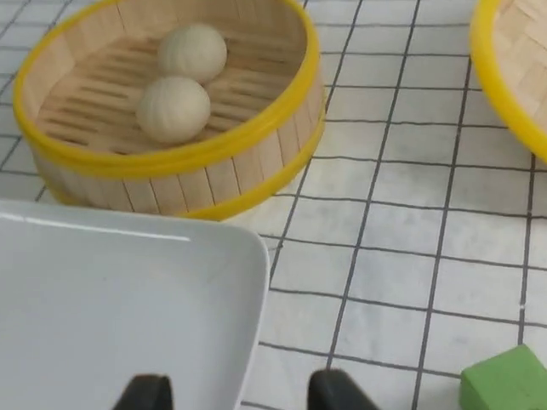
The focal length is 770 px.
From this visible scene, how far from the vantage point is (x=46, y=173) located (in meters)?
0.53

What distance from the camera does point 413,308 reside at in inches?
17.76

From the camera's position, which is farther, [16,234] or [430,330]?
[16,234]

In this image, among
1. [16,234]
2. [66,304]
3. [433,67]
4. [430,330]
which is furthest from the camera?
[433,67]

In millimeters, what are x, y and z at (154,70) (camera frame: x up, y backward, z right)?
(108, -614, -95)

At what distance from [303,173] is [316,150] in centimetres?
2.6

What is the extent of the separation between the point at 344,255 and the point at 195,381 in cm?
12.5

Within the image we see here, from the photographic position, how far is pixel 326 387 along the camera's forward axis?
0.355ft

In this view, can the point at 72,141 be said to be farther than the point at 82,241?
Yes

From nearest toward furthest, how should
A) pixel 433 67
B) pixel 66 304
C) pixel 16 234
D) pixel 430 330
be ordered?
1. pixel 430 330
2. pixel 66 304
3. pixel 16 234
4. pixel 433 67

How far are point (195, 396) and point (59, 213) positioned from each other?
0.17 metres

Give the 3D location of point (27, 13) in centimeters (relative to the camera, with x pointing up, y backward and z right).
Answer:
(19.3, -76.6, -24.7)

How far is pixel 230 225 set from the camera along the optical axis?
1.580 feet

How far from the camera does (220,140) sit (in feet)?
1.58

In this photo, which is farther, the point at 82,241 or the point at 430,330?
the point at 82,241

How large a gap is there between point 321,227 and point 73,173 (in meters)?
0.17

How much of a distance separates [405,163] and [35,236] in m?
0.26

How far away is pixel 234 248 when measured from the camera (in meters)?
0.48

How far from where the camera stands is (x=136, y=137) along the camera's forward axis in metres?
0.56

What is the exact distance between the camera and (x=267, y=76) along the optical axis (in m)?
0.58

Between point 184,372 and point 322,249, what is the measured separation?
0.12 metres

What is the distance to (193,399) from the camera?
0.42 metres

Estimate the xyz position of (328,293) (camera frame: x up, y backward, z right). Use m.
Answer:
(-0.054, -0.467, 0.033)
